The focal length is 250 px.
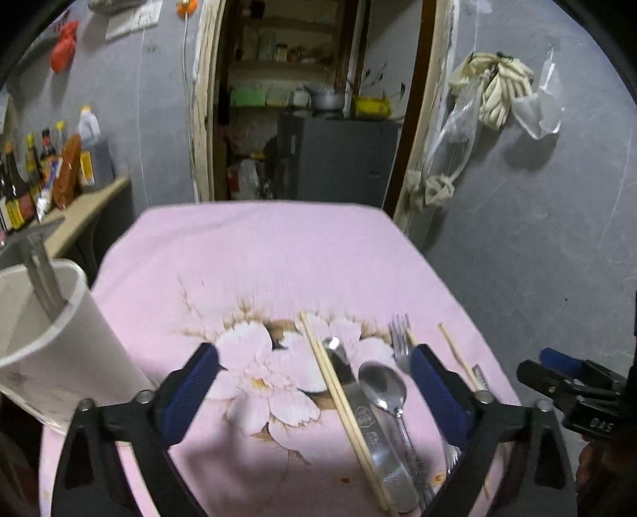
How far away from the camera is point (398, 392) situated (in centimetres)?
17.8

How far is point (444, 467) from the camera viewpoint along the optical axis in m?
0.125

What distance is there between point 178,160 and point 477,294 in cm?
99.6

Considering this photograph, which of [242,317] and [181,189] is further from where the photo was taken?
[181,189]

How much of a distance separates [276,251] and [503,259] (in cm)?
66.1

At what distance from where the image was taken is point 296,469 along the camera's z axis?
0.125 metres

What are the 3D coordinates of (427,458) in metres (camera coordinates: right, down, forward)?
(0.084, 0.136, 0.132)

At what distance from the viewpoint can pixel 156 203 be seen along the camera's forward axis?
1.957 feet

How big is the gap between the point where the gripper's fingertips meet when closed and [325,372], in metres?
0.072

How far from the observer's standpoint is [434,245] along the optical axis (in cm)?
87.4

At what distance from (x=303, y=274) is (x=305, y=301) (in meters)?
0.042

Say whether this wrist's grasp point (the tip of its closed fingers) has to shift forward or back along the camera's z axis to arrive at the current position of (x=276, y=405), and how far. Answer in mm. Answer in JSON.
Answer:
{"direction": "forward", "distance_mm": 30}

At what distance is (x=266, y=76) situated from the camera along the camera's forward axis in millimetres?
1348

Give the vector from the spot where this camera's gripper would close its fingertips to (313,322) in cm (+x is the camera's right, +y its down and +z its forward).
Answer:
(-0.1, 0.8, 9.9)

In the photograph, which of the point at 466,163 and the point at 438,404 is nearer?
the point at 438,404

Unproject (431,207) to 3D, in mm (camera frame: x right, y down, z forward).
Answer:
(444, -267, 836)

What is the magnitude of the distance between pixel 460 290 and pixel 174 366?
86.4 cm

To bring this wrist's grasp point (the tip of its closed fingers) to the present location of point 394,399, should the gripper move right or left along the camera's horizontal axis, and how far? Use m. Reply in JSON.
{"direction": "right", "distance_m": 0.064}

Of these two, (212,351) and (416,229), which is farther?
(416,229)

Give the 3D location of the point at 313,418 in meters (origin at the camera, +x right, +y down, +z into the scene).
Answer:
(-0.001, 0.102, 0.157)

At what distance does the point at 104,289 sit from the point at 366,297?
30.8 cm

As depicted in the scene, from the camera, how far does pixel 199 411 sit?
14.9 cm

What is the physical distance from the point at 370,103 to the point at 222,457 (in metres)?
1.337

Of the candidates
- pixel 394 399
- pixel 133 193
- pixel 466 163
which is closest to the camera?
pixel 394 399

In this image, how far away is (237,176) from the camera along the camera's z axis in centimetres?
141.7

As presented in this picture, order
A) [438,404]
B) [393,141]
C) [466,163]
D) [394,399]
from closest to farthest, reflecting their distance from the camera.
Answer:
[438,404] → [394,399] → [466,163] → [393,141]

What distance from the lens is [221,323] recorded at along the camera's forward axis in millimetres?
211
